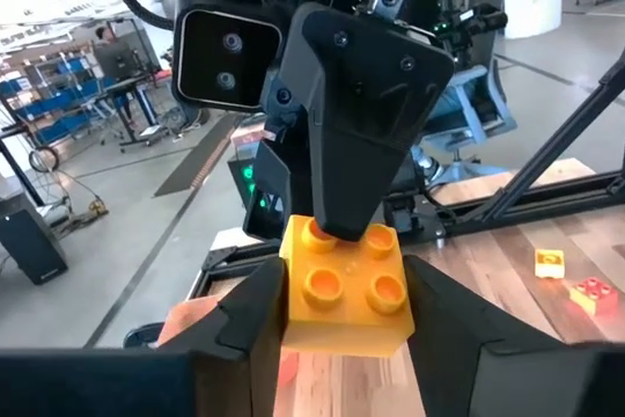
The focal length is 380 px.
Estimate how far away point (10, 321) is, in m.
2.630
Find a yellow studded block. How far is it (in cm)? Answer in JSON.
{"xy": [348, 302], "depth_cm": 9.1}
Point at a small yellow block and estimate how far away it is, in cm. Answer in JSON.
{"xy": [550, 258], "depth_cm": 50.3}
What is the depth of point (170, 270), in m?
2.667
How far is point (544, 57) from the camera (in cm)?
442.5
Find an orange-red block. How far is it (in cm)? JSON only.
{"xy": [593, 294], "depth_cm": 44.0}
